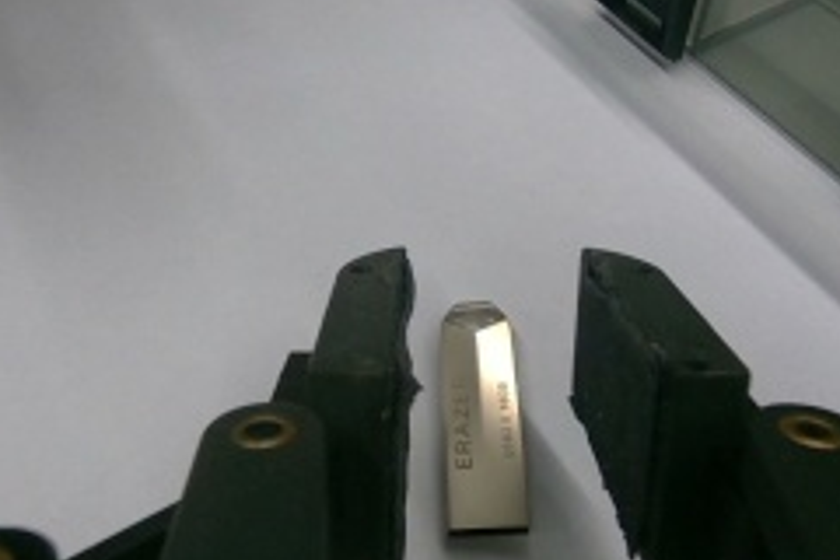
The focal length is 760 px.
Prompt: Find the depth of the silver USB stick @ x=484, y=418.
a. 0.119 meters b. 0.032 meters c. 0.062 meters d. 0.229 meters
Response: a. 0.119 meters

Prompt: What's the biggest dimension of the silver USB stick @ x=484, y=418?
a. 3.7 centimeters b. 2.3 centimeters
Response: a. 3.7 centimeters

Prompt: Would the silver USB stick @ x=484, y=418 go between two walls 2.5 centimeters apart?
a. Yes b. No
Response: a. Yes

